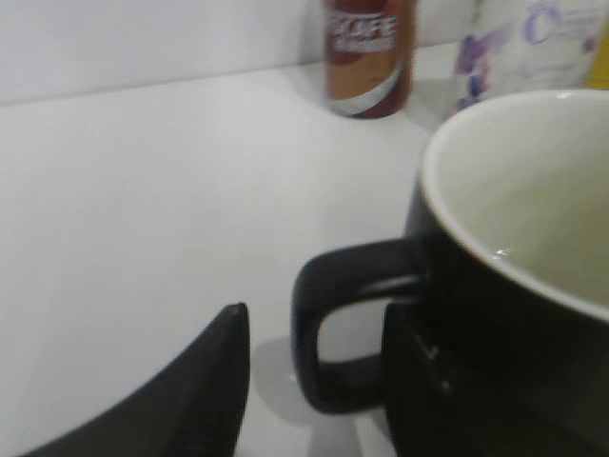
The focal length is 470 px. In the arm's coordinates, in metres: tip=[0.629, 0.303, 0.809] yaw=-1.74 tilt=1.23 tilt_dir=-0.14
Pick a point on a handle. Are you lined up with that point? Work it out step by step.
Handle: pixel (337, 280)
Going straight down, the gripper lands at: (313, 336)
Error right in the picture ≈ 0.006 m
Error up in the picture ≈ -0.002 m
Picture right, in the arm's axes = (cos(yaw), sin(yaw)) = (cos(-1.74), sin(-1.74)) = (-0.168, -0.986)
Picture up, in the arm's axes = (-sin(yaw), cos(yaw)) = (0.986, -0.168)
Move = error right × picture right + error up × picture up = 0.006 × (-0.168, -0.986) + (-0.002) × (0.986, -0.168) = (-0.003, -0.006) m
Target = tip + move = (0.629, 0.303) + (-0.003, -0.006) = (0.626, 0.297) m
Length of the move = √((-0.003)² + (-0.006)²) = 0.007 m
Lined up (within 0.02 m)? 0.007 < 0.02, so yes
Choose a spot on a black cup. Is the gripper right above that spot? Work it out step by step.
Black cup: pixel (531, 333)
Going straight down, the gripper lands at: (313, 336)
Error right in the picture ≈ 0.039 m
Error up in the picture ≈ -0.022 m
Picture right, in the arm's axes = (cos(yaw), sin(yaw)) = (cos(-1.74), sin(-1.74)) = (-0.168, -0.986)
Picture up, in the arm's axes = (-sin(yaw), cos(yaw)) = (0.986, -0.168)
Move = error right × picture right + error up × picture up = 0.039 × (-0.168, -0.986) + (-0.022) × (0.986, -0.168) = (-0.028, -0.035) m
Target = tip + move = (0.629, 0.303) + (-0.028, -0.035) = (0.601, 0.268) m
Length of the move = √((-0.028)² + (-0.035)²) = 0.045 m
Lined up (within 0.02 m)? 0.045 ≥ 0.02, so no
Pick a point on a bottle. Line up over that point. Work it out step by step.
Bottle: pixel (368, 32)
Going straight down, the gripper lands at: (313, 336)
Error right in the picture ≈ 0.031 m
Error up in the picture ≈ 0.191 m
Picture right, in the arm's axes = (cos(yaw), sin(yaw)) = (cos(-1.74), sin(-1.74)) = (-0.168, -0.986)
Picture up, in the arm's axes = (-sin(yaw), cos(yaw)) = (0.986, -0.168)
Move = error right × picture right + error up × picture up = 0.031 × (-0.168, -0.986) + 0.191 × (0.986, -0.168) = (0.183, -0.063) m
Target = tip + move = (0.629, 0.303) + (0.183, -0.063) = (0.812, 0.240) m
Length of the move = √(0.183² + (-0.063)²) = 0.194 m
Lined up to begin with (within 0.02 m)? 0.194 ≥ 0.02, so no
